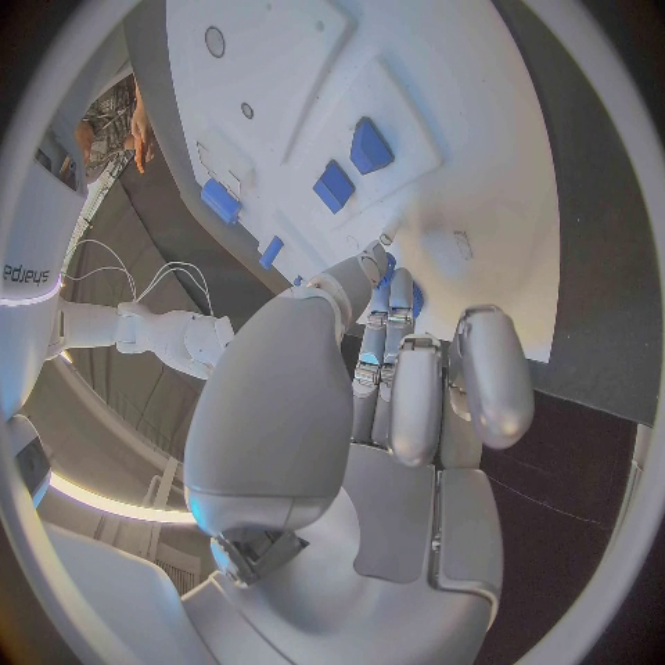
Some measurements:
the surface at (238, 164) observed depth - 15.2 cm
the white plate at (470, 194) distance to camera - 7.6 cm
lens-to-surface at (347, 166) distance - 10.4 cm
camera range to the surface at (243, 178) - 16.0 cm
